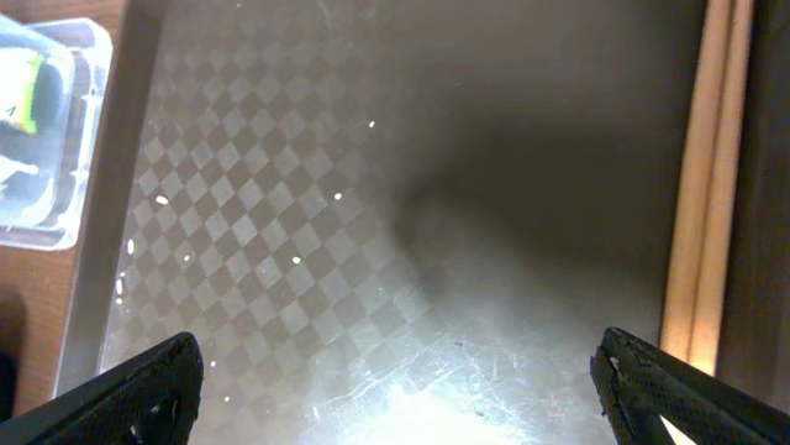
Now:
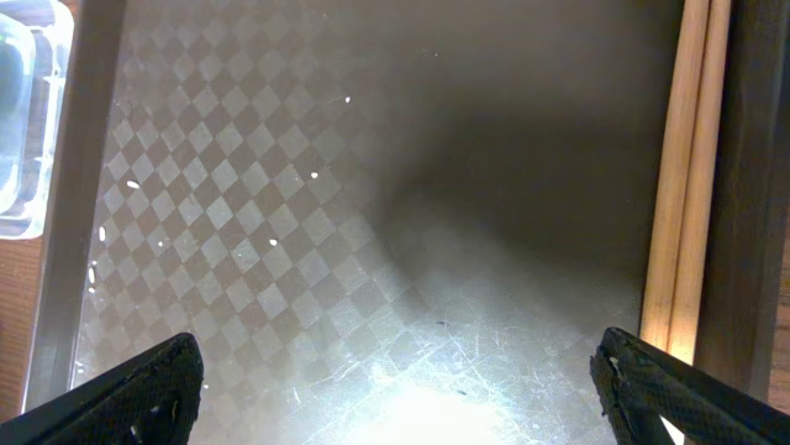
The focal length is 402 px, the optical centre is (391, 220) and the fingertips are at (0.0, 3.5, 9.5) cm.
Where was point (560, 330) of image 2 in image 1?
[578, 355]
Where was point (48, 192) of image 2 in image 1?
[82, 205]
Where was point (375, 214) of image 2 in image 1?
[397, 235]
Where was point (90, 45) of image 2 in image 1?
[127, 66]
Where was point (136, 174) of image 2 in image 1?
[165, 190]
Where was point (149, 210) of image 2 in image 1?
[177, 225]
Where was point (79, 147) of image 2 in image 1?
[112, 163]
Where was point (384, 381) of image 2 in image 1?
[402, 399]
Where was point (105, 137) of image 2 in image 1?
[137, 155]
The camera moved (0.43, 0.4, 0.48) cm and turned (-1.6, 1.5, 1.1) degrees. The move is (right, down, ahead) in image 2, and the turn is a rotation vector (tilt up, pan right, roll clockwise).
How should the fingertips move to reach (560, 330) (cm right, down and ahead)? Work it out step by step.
Match in image 1: (578, 355)
Lens distortion: small
Without the rotation = (578, 355) rotated by (1.6, -1.5, -1.1) degrees = (566, 338)
Disparity in y = 338 − 330 = 8 px, too small to triangulate
Depth ≈ 14.0 cm
Right of the camera = (x − centre x) × depth / focal length = (560 − 391) × 14.0 / 402 = 5.9 cm
Down from the camera = (y − centre y) × depth / focal length = (330 − 220) × 14.0 / 402 = 3.8 cm
Offset = (right, down, depth) − fingertips = (5.9, 3.8, 14.0) − (0.0, 3.5, 9.5) = (5.9, 0.3, 4.5) cm
Between the fingers? no
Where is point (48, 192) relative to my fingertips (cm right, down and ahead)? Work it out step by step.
Match in image 1: (82, 205)
Lens distortion: small
Without the rotation = (82, 205) rotated by (1.6, -1.5, -1.1) degrees = (64, 199)
Disparity in x = 64 − 48 = 16 px
Pixels from centre = 64 − 391 = -327 px
Depth = (focal length × move right − pixels from centre × move ahead) / disparity = (402 × 0.43 − (-327) × 0.48) / 16 = (172.86 − (-156.96)) / 16 = 329.82 / 16 = 20.6 cm
Right of the camera ≈ -17.8 cm
Down from the camera ≈ -1.5 cm
Offset = (right, down, depth) − fingertips = (-17.8, -1.5, 20.6) − (0.0, 3.5, 9.5) = (-17.8, -5.0, 11.1) cm
Between the fingers? no
